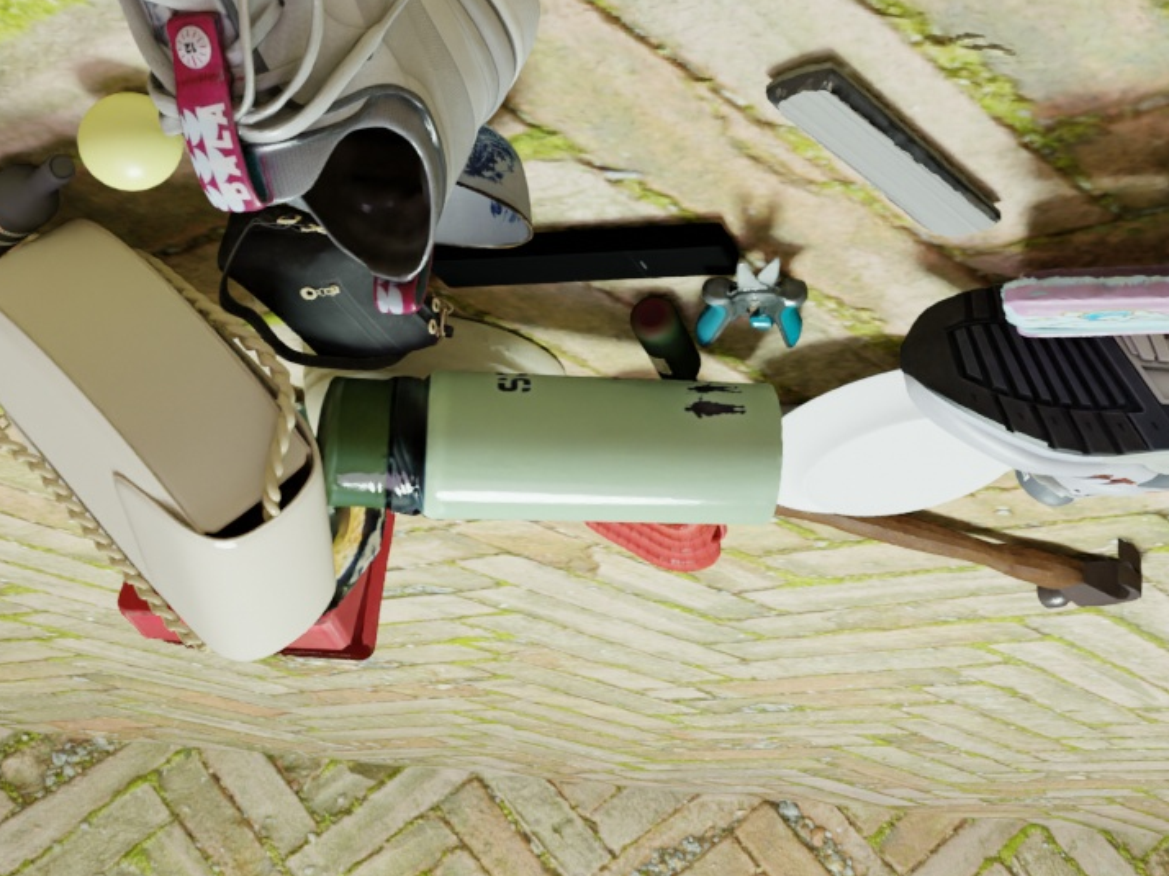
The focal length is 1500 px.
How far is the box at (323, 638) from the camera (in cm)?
105.2
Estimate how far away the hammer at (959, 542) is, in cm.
108.2
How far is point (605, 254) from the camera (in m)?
0.71
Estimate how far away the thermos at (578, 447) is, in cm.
77.3
